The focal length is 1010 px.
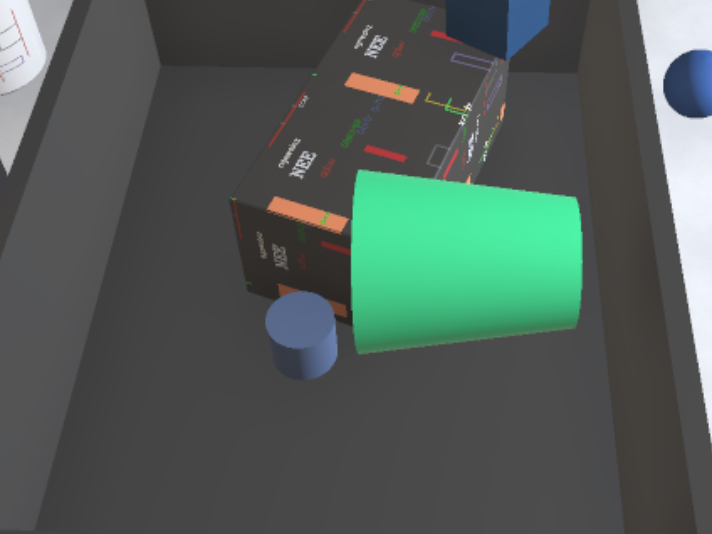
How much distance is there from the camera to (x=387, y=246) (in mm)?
405

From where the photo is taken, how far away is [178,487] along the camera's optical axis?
1.627 feet

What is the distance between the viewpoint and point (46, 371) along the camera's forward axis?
0.494m

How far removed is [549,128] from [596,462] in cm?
23.2

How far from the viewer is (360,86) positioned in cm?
55.2

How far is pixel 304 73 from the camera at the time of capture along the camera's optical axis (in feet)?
2.222

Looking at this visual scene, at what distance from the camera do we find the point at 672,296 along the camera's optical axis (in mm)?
412

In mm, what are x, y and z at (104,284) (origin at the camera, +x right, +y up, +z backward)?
(-142, -10, -574)

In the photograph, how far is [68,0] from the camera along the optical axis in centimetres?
73.9

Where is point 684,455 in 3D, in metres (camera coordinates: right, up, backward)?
(0.121, -0.069, -0.370)

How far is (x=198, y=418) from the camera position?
1.702ft
